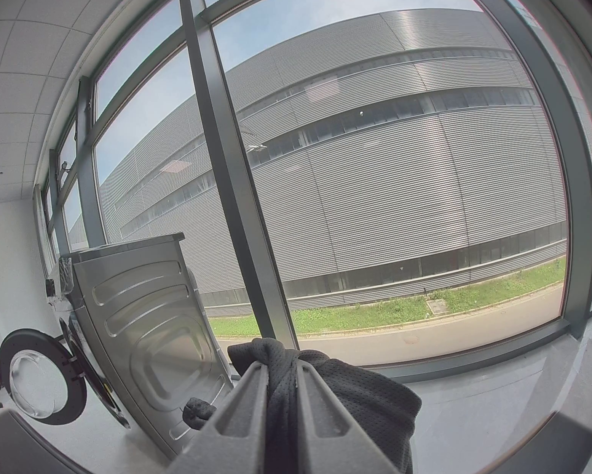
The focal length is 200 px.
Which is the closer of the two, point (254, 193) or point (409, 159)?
Point (409, 159) sits closer.
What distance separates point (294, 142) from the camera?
I'd say 73.3 cm.
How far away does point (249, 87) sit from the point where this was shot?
Around 74.1 cm.
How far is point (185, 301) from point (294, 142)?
Best guess: 69.8 cm.
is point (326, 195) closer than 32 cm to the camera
no
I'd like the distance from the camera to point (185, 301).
I'd say 56.9 cm.
